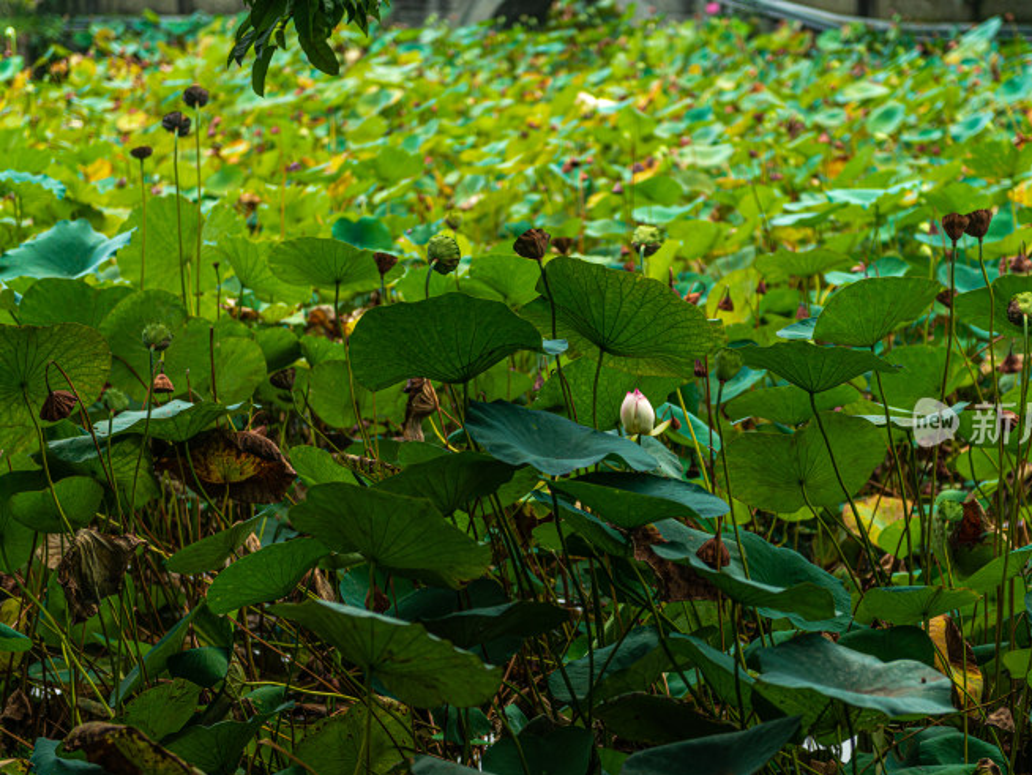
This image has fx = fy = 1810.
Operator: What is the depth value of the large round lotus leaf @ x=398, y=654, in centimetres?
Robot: 304.0 centimetres
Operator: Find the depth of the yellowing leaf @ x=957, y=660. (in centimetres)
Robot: 399.9 centimetres
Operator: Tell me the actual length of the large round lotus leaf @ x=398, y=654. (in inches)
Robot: 15.6 inches
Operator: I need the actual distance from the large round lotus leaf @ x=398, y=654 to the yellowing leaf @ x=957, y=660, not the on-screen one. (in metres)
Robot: 1.473 metres
